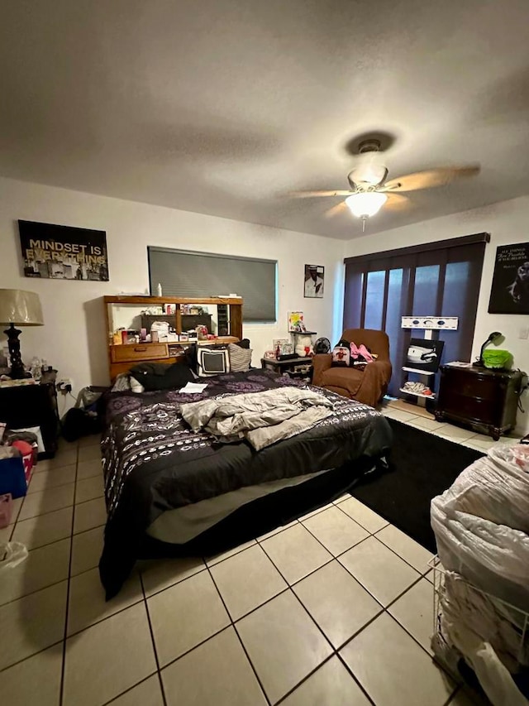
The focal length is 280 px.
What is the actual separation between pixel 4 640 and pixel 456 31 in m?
3.12

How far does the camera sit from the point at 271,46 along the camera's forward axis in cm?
128

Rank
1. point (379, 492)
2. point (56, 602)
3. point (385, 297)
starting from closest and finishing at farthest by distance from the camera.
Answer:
point (56, 602) < point (379, 492) < point (385, 297)

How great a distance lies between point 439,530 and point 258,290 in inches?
134

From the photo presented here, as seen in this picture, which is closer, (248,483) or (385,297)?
(248,483)

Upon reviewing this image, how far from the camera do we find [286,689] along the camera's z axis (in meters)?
1.00

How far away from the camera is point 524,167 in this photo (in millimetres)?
2270

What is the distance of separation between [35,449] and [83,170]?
236cm

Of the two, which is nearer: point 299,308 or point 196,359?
point 196,359

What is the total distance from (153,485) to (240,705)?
811 millimetres

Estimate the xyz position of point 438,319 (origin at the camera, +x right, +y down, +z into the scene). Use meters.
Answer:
(2.26, -0.44, 3.67)

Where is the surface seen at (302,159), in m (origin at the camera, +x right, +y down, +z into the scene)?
(0.29, -1.50, 2.19)

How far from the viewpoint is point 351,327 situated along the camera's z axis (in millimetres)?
4801

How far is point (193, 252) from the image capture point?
11.4 ft

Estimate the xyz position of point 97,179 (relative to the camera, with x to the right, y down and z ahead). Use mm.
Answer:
(-1509, -1565, 2541)

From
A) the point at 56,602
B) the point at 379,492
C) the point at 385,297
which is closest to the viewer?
the point at 56,602

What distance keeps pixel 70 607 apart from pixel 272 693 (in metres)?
0.93

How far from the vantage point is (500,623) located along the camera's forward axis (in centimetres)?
90

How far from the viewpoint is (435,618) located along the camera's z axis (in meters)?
1.18

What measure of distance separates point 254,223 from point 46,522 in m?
3.72

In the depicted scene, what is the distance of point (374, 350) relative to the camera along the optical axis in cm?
395

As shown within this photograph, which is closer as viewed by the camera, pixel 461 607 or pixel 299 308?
pixel 461 607

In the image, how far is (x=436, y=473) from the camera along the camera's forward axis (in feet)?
7.59
